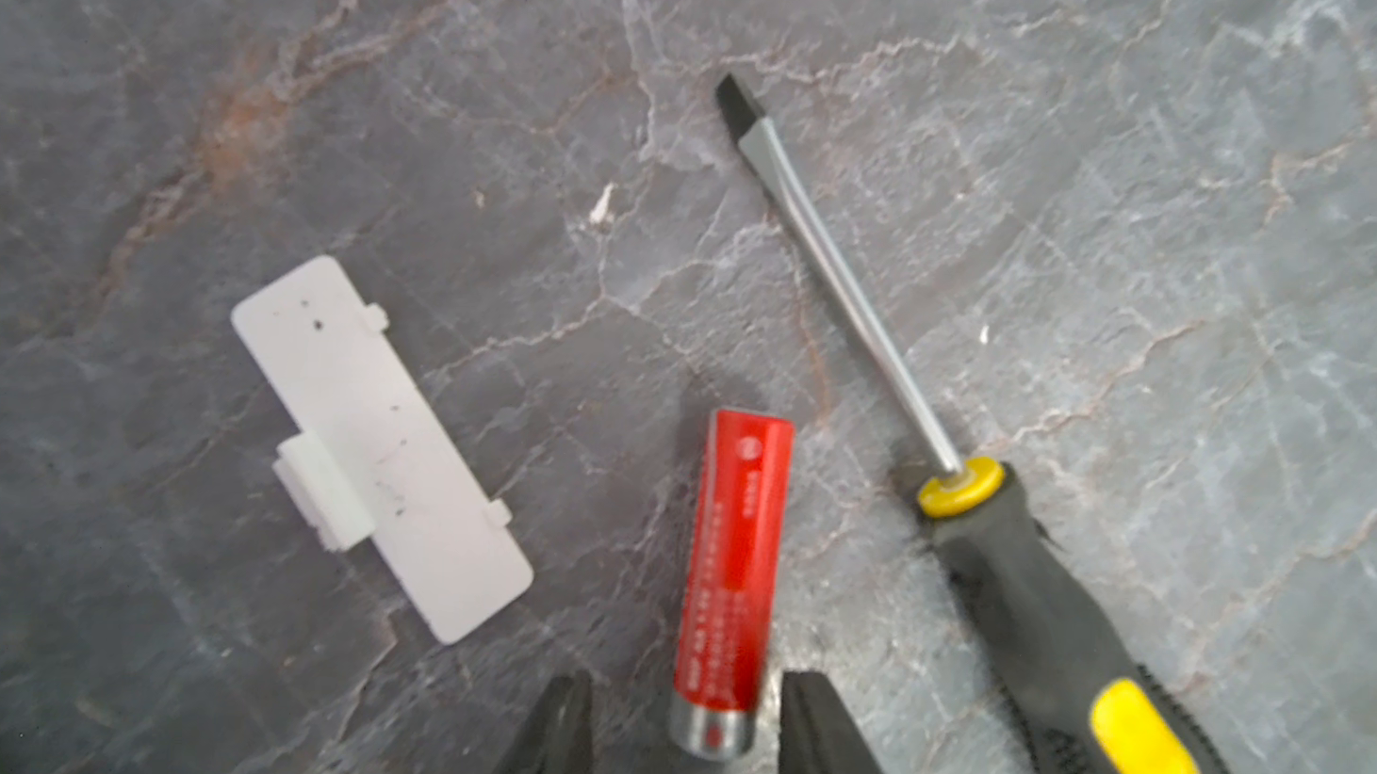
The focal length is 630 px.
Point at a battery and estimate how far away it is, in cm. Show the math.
Position in the image: (724, 636)
Edge pixels: (707, 758), (753, 415)
Size in pixels = sqrt((753 - 707)^2 + (758 - 415)^2) = 346 px
Real size: about 5.0 cm
Distance = focal length * real size / size in pixels = 630 * 5.0 / 346 = 9.1 cm
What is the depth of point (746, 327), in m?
0.110
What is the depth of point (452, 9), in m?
0.102
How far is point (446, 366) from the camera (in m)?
0.100
